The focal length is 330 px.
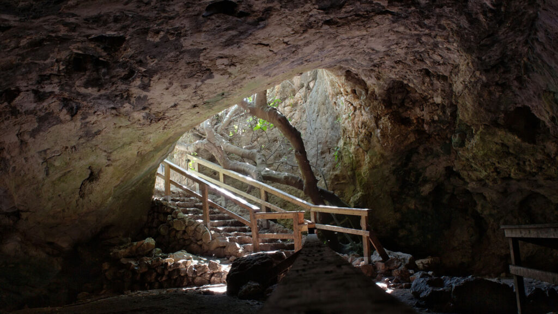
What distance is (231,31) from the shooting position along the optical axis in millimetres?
2592

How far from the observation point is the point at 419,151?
6.43 m

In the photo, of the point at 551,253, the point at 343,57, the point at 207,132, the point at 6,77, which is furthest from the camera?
the point at 207,132

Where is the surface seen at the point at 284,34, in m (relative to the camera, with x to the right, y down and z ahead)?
(0.05, -1.08, 2.87)

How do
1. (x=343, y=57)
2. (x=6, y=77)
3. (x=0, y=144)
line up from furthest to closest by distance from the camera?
(x=343, y=57), (x=0, y=144), (x=6, y=77)

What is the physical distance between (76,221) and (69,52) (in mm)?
3167

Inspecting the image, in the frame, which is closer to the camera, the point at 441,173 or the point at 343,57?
the point at 343,57

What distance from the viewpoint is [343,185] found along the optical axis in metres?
8.16

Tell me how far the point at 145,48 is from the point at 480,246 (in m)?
6.96

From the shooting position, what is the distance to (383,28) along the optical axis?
10.6 ft

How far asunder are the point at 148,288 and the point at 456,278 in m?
4.26

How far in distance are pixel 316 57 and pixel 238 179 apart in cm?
491

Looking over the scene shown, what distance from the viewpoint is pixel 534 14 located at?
2781 millimetres

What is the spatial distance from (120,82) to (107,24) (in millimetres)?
869

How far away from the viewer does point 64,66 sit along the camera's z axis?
2.55 metres

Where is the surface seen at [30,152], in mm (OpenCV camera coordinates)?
(-2615, -49, 3432)

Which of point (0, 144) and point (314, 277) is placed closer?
point (314, 277)

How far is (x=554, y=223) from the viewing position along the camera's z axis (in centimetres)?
274

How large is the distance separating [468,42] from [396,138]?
3001mm

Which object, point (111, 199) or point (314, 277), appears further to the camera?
point (111, 199)

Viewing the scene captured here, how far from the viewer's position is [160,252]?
565 centimetres

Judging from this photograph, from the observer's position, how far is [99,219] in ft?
17.0

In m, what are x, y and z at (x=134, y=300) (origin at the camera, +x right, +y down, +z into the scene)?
(-1.79, 1.78, 4.05)
